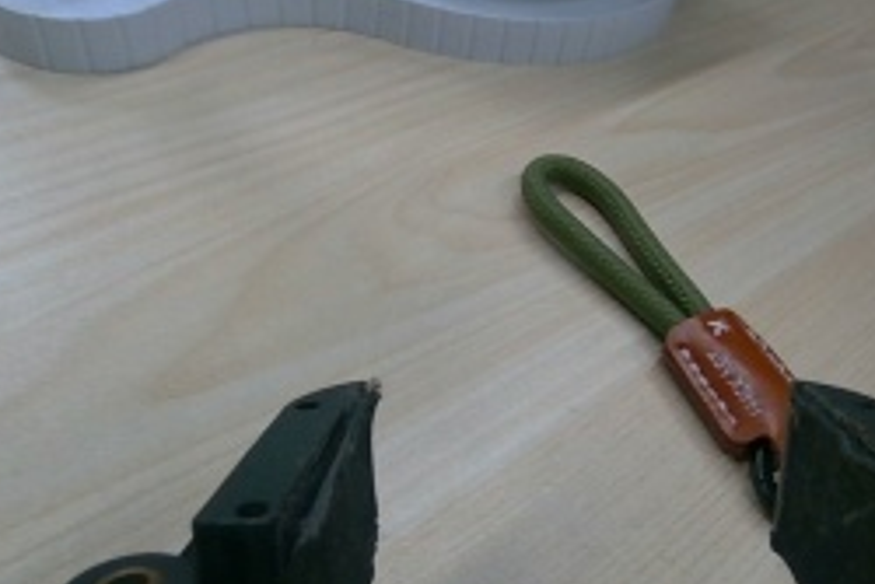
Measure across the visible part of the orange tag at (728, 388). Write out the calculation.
Actual span ≈ 2.2 cm
Endpoints: (697, 411), (774, 357)
Span in the image = √((774 − 697)² + (411 − 357)²) = 94 px
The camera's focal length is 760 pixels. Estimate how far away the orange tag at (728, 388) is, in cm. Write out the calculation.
Distance from the camera = focal length × actual span ÷ span in the image = 760 × 2.2 ÷ 94 = 17.8 cm
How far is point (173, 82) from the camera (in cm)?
20.9
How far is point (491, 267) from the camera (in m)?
0.190
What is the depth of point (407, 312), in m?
0.176
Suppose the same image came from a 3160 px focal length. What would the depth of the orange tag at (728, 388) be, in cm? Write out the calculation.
Distance from the camera = focal length × actual span ÷ span in the image = 3160 × 2.2 ÷ 94 = 74.0 cm
